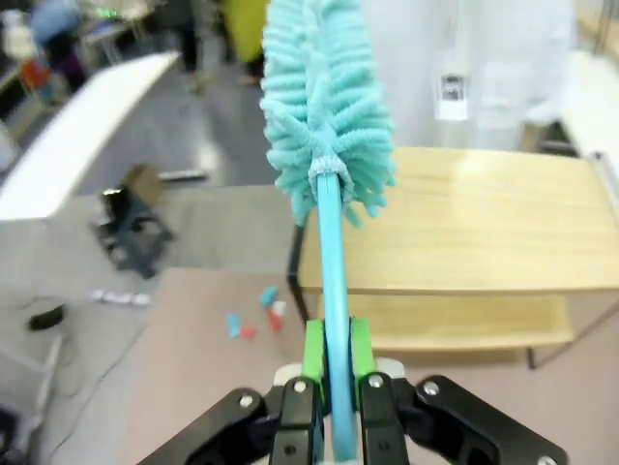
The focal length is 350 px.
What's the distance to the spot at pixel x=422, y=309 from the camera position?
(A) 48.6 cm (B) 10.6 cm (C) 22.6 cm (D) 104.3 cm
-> A
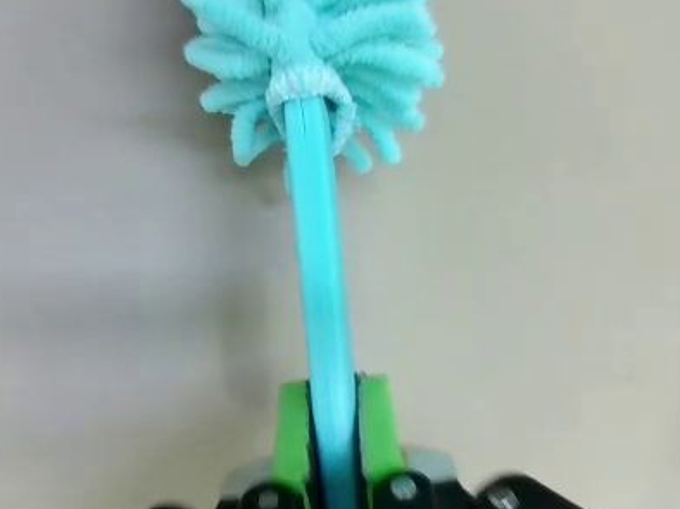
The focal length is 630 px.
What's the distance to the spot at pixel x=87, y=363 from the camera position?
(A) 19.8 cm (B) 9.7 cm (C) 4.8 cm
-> A
